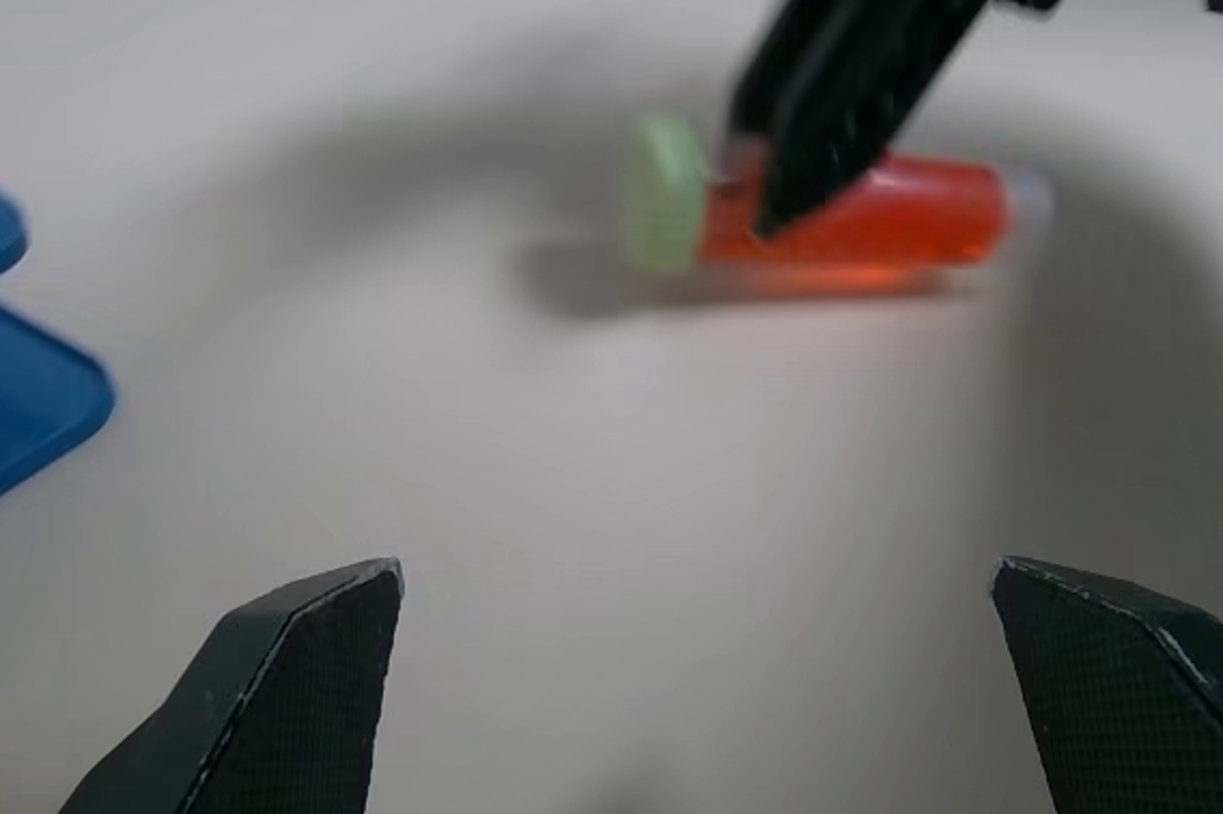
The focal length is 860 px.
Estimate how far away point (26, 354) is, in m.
0.175
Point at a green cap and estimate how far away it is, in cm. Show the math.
Pixel: (668, 177)
Edges: (660, 272), (669, 115)
Apparent span = √((669 - 660)² + (272 - 115)²) = 157 px
Actual span ≈ 3.9 cm
Distance = focal length × actual span / apparent span = 860 × 3.9 / 157 = 21.4 cm
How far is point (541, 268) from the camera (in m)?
0.215
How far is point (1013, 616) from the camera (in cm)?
9.7
